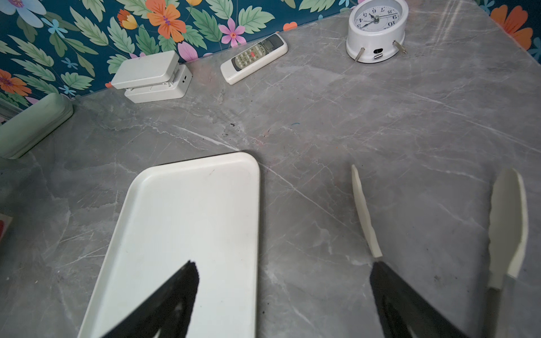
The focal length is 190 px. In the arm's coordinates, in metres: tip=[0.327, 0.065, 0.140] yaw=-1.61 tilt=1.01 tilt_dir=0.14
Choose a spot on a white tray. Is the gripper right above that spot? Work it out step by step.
White tray: at (190, 211)
Spot straight below the gripper: (314, 274)
Offset right in the image ~ -0.167 m
Offset up in the image ~ 0.076 m
Image right, in the arm's axes = (cos(yaw), sin(yaw)) = (cos(-1.61), sin(-1.61)) = (-0.039, -0.999)
Image up, in the arm's axes = (-sin(yaw), cos(yaw)) = (0.999, -0.039)
Move = offset right * image right + offset up * image up = -0.167 * (-0.039, -0.999) + 0.076 * (0.999, -0.039) = (0.082, 0.164) m
Goal = tip + move = (0.327, 0.065) + (0.082, 0.164) = (0.409, 0.229) m
Length of the move = sqrt(0.082**2 + 0.164**2) = 0.183 m
Lined up (within 0.02 m)? 0.183 >= 0.02, so no
